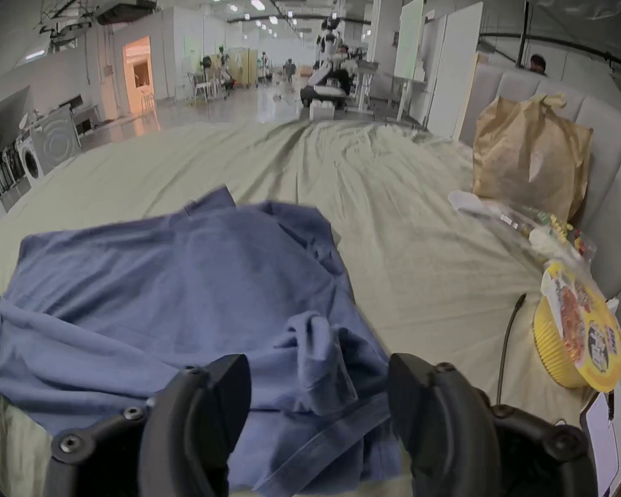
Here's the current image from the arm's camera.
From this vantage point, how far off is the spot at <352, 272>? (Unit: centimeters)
24.8 cm.
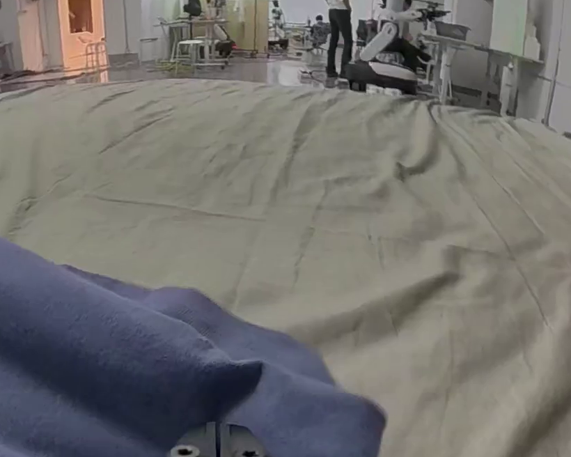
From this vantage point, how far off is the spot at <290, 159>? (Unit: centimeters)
42.5 cm.
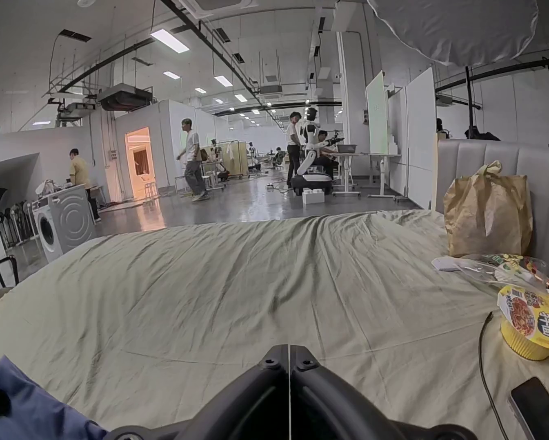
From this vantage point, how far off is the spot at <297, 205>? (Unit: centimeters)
355.3 cm.
